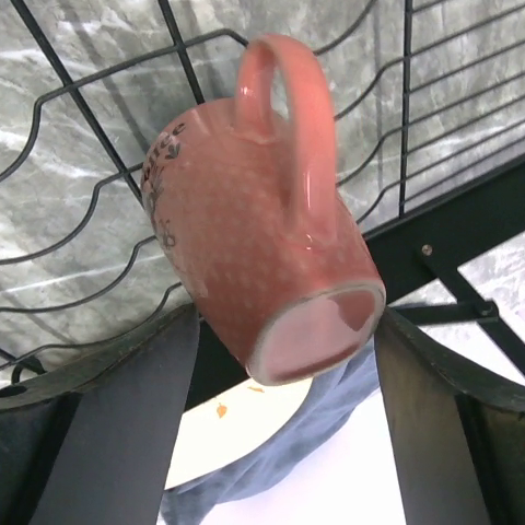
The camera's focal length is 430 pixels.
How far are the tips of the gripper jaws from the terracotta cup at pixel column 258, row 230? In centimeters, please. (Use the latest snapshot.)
4.1 cm.

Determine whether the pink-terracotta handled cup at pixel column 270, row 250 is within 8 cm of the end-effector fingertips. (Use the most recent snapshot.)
Yes.

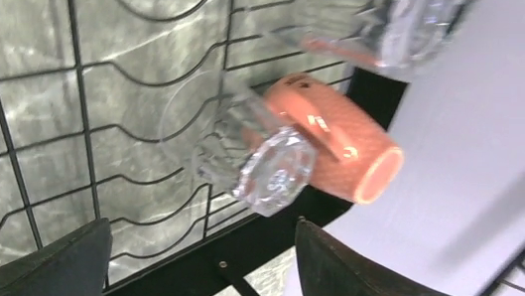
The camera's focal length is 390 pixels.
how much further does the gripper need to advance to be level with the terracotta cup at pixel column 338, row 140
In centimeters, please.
8.6 cm.

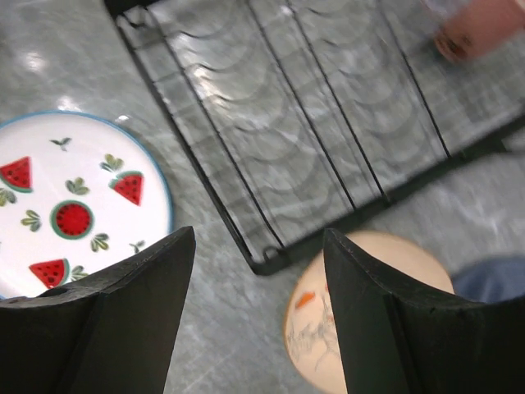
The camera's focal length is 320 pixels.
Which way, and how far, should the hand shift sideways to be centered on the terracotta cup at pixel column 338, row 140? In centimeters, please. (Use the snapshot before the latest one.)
Right: 7.9 cm.

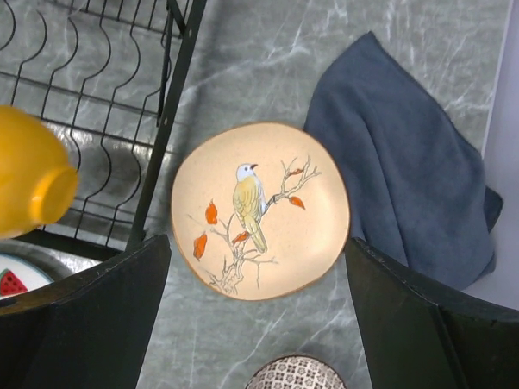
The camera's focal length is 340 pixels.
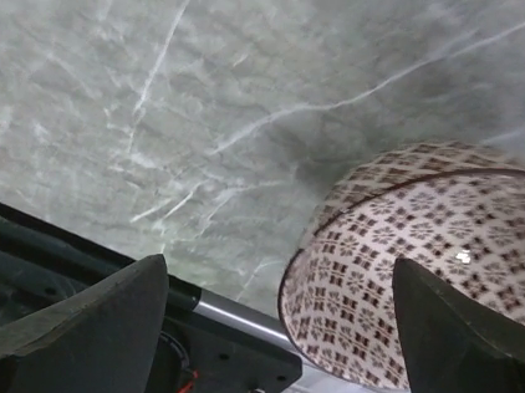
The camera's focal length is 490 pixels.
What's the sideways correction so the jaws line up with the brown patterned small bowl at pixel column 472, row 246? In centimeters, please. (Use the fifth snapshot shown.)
Right: 8.5 cm.

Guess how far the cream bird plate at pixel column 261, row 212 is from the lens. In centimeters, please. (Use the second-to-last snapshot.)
39.9 cm.

